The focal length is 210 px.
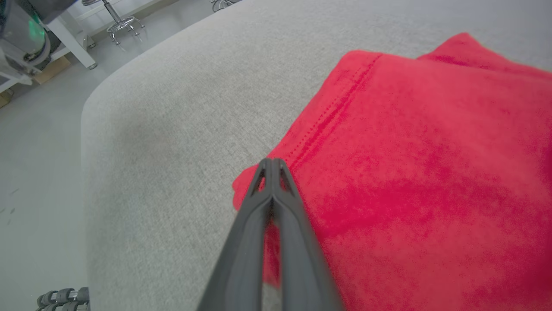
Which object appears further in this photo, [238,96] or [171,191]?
[238,96]

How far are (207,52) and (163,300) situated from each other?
0.271 metres

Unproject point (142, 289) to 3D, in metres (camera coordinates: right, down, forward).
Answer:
(-0.075, 0.078, 0.117)

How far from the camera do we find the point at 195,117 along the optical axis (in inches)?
7.76

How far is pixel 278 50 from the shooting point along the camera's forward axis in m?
0.240

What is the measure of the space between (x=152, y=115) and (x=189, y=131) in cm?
6.1

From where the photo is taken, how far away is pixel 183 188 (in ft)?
0.498

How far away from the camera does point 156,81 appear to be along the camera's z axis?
261mm

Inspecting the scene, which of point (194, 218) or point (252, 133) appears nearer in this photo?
point (194, 218)

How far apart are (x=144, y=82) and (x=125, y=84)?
0.035m

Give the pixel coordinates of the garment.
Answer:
(431, 172)

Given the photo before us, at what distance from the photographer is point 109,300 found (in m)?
0.112

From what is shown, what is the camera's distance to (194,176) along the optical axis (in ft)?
0.511

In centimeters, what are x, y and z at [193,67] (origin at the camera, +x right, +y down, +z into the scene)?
(-9.8, -10.4, 25.9)

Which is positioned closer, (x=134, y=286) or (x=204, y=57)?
(x=134, y=286)

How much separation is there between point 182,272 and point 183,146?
3.84 inches

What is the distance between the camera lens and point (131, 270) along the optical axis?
0.410ft

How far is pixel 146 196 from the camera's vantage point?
156mm
